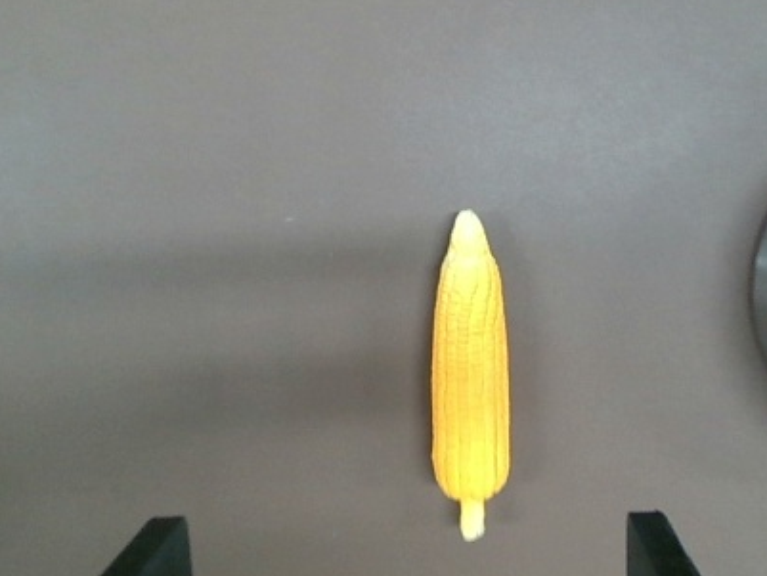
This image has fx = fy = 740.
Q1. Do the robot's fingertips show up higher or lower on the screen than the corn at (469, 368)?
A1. Lower.

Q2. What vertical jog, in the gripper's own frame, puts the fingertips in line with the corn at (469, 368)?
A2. 41 millimeters down.

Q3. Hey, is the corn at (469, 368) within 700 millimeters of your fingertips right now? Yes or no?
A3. Yes.

